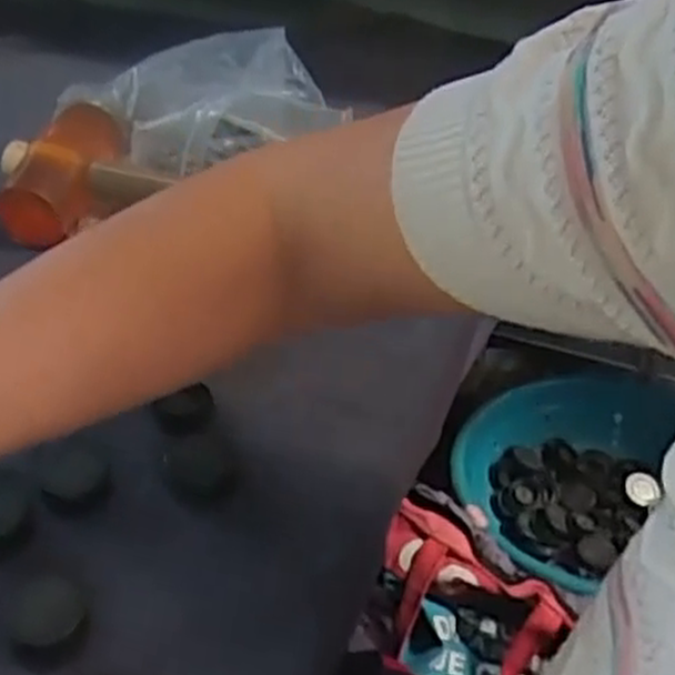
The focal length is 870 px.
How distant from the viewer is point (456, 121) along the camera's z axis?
0.268m

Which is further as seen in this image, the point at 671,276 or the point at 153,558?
the point at 153,558

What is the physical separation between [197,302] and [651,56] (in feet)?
0.546

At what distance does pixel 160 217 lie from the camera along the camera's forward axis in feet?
0.996

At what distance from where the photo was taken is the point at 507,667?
29.38 inches

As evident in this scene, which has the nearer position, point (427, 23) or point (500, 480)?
point (427, 23)

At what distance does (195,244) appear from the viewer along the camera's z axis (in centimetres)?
30.5

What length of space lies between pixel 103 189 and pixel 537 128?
39.3 cm

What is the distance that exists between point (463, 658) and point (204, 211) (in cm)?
58.2

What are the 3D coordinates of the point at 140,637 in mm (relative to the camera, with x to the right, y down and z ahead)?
(-81, 120, 358)

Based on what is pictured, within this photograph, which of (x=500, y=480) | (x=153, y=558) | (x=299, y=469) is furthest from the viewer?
(x=500, y=480)

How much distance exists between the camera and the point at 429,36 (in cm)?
83.0

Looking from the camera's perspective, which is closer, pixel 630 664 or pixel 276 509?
pixel 630 664

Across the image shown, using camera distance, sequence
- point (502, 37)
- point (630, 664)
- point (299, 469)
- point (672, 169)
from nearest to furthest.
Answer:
1. point (672, 169)
2. point (630, 664)
3. point (299, 469)
4. point (502, 37)

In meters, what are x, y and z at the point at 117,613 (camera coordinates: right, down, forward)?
(-0.092, 0.113, 0.364)

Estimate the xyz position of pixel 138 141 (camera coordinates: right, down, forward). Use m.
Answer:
(-0.142, -0.140, 0.595)

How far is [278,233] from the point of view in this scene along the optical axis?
0.309 meters

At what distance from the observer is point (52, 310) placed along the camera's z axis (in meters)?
0.298

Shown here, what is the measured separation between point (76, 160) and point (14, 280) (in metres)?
0.297

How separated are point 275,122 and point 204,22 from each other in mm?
448

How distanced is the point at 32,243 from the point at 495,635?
0.494m

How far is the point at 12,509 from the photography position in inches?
15.46

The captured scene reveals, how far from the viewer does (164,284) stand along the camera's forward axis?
0.308 meters
